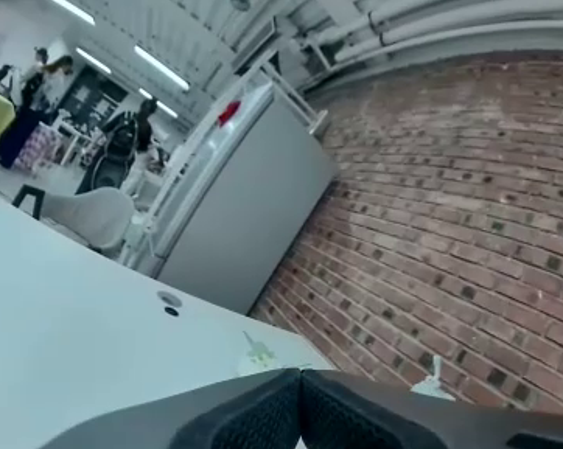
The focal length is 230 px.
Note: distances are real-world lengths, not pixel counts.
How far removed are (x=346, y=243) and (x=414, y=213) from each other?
0.315 m

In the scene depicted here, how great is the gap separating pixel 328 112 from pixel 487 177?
4.662ft

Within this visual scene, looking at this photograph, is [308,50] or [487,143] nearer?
[487,143]

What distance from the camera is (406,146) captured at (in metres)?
1.036

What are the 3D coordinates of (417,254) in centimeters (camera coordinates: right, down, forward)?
(47.3, 9.5, 73.8)

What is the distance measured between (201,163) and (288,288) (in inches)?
27.70

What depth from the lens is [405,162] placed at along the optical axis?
39.21 inches

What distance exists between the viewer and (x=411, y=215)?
0.837m

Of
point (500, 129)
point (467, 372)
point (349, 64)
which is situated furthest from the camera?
point (349, 64)

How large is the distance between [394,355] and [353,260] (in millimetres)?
410

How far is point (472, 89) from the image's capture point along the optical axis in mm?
904

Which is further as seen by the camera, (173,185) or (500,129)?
(173,185)

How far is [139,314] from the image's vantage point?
344 millimetres

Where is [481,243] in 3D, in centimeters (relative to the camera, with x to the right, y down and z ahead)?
(62.2, 4.2, 59.1)

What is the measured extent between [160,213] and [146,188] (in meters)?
0.998

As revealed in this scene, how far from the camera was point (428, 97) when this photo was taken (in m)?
1.100

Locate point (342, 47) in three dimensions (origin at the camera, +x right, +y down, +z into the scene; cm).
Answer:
(45.6, -141.4, 162.4)

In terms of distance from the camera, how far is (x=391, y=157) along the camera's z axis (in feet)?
3.527

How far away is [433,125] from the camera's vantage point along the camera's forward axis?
38.67 inches

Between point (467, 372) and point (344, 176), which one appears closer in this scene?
point (467, 372)

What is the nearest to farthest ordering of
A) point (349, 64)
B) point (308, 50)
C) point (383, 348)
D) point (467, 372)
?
point (467, 372) → point (383, 348) → point (349, 64) → point (308, 50)

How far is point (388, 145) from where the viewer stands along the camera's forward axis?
113.7 centimetres

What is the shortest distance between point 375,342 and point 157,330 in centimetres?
65.3
